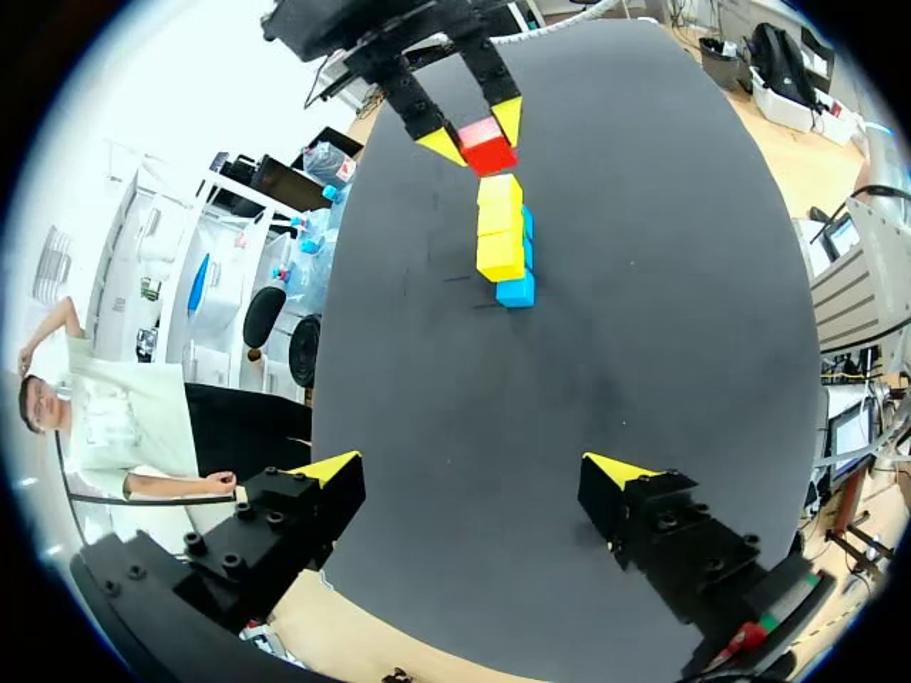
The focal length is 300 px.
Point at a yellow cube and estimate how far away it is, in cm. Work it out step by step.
Pixel: (501, 255)
Endpoints: (497, 232), (502, 279)
Apparent size = √((502 − 497)² + (279 − 232)²) = 47 px
Actual size ≈ 3.8 cm
Distance = focal length × actual size / apparent size = 300 × 3.8 / 47 = 24.3 cm
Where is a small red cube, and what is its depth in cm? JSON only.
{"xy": [488, 152], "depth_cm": 16.9}
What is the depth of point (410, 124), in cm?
14.7
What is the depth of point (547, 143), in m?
0.316
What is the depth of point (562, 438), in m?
0.264
